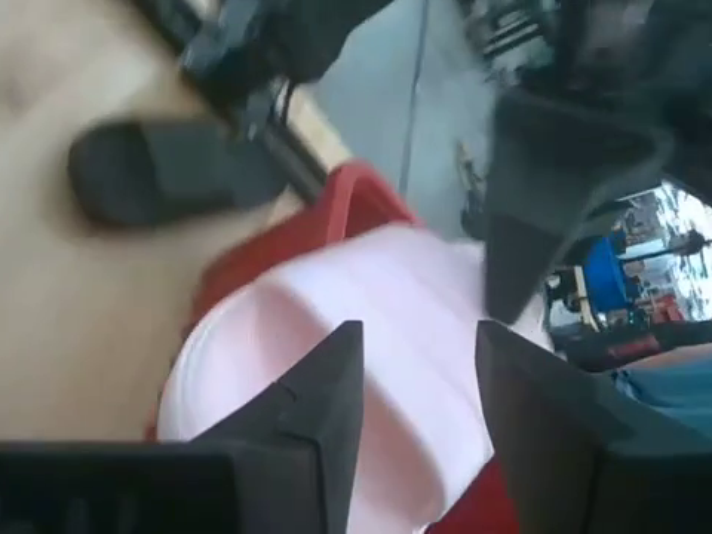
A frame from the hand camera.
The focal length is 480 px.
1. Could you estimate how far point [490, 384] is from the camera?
7.5 centimeters
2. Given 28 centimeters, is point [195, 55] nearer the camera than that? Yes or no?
no
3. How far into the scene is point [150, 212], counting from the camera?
43.0 centimeters
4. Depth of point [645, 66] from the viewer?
16.4 centimeters
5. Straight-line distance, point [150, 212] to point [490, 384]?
41.4 centimeters
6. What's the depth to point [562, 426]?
6.1 centimeters
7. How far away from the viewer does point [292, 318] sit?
16.3 centimeters
